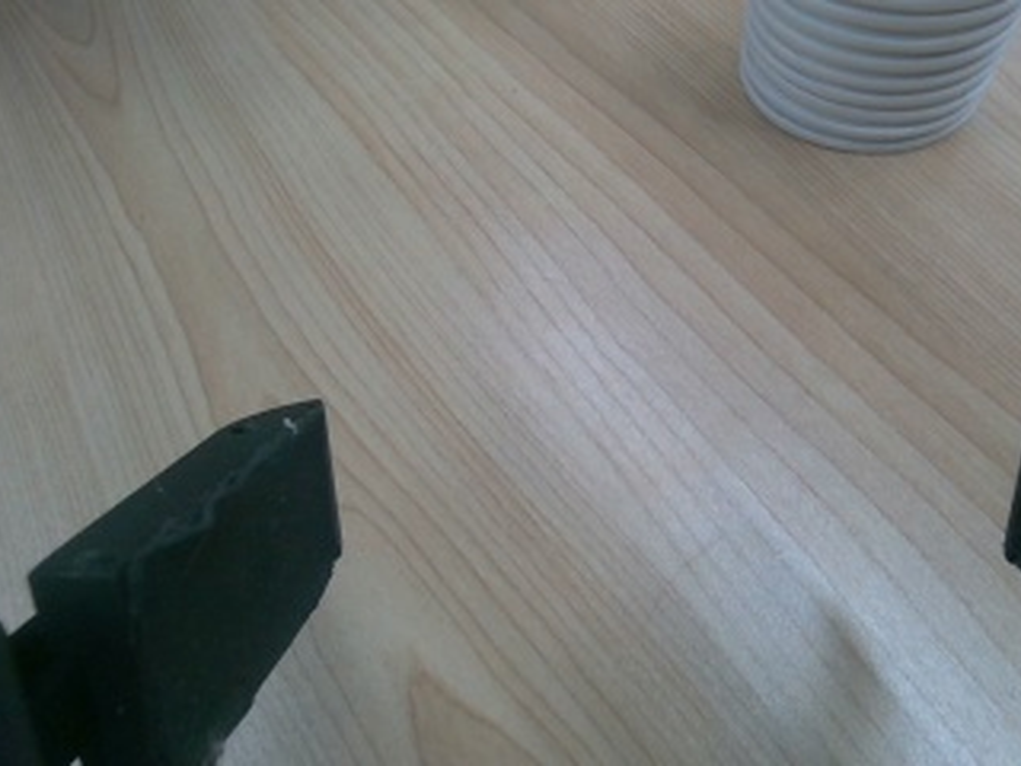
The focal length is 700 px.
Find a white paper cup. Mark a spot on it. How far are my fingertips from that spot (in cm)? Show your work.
Where the fingertips would meet: at (663, 422), depth ≈ 11.2 cm
White paper cup: at (866, 71), depth ≈ 17.5 cm
Forward = object depth − fingertip depth = 17.5 − 11.2 = 6.3 cm
Right of the fingertips ≈ 5.7 cm
Down from the fingertips ≈ -8.5 cm
Total distance = √(forward² + right² + down²) = √(6.3² + 5.7² + (-8.5)²) = 12.0 cm
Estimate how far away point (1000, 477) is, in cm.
14.5
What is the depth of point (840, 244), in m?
0.18
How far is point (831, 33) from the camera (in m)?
0.17
